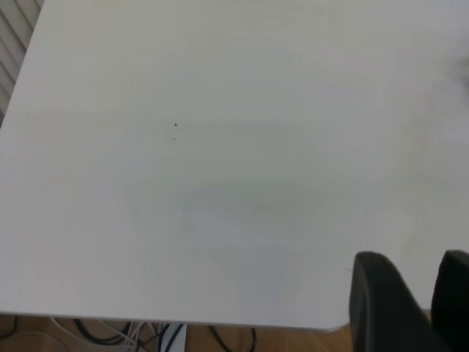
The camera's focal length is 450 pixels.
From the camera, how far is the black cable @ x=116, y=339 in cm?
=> 122.0
